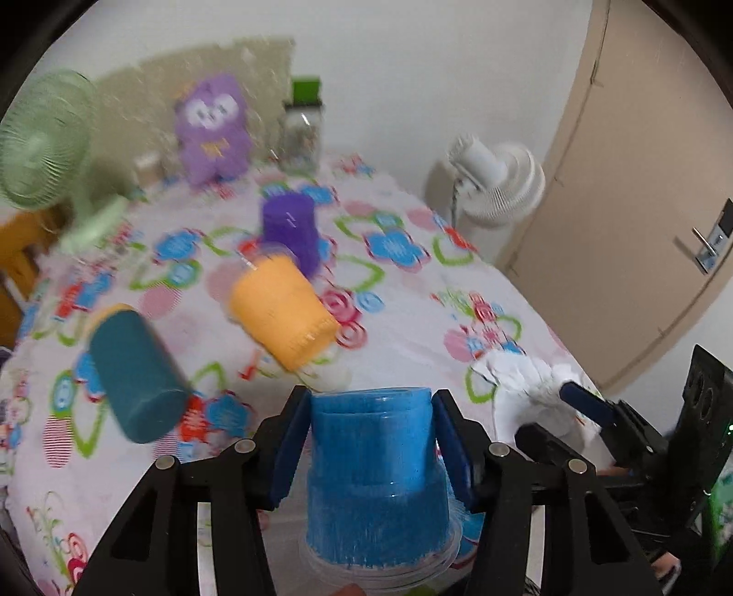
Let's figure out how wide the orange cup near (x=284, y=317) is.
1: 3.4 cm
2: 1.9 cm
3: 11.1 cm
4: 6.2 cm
4
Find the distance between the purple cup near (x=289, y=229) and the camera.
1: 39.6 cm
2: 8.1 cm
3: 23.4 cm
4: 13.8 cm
3
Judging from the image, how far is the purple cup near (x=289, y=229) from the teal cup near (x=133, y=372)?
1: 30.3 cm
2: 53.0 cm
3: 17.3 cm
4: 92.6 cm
3
